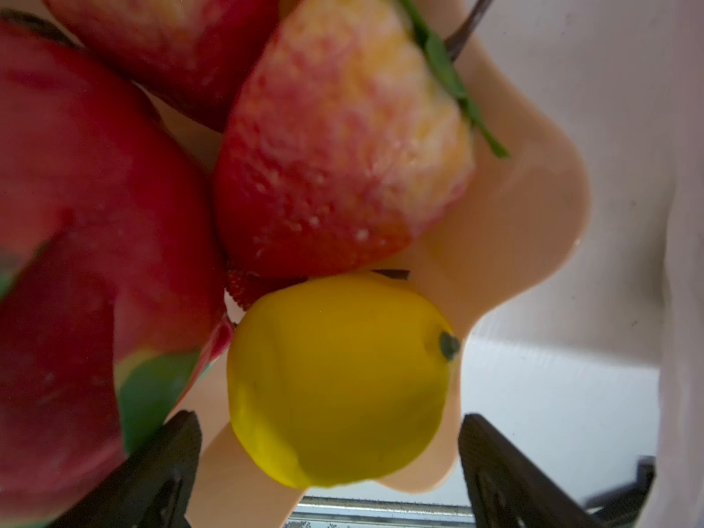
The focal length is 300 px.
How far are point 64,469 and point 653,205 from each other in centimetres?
23.5

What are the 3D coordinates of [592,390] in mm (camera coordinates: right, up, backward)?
(144, -71, -191)

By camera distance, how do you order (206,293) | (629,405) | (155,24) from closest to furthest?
(155,24) < (206,293) < (629,405)

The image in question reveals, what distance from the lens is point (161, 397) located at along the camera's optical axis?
73mm

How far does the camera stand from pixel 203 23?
5.8 cm

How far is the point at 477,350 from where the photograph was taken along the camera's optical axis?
176 millimetres

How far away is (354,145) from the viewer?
2.45 inches

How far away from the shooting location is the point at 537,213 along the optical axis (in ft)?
0.259

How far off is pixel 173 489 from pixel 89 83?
9.8cm

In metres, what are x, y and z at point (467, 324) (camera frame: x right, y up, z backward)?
(0.040, -0.019, -0.106)

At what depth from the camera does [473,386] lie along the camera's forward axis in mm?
186

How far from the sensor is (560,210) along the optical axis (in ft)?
0.250

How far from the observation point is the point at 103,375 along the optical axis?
6.1 centimetres

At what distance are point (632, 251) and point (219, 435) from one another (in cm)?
22.4

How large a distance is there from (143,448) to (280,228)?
6.4 cm

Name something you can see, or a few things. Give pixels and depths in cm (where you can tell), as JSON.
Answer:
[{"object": "dragon fruit", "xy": [23, 228], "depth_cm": 4.7}, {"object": "strawberry", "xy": [344, 136], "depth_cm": 6.2}, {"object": "lemon", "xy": [338, 379]}, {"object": "peach plate", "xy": [525, 206], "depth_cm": 8.0}]

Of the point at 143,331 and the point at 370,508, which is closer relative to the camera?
the point at 143,331

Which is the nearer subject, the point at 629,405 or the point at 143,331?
the point at 143,331
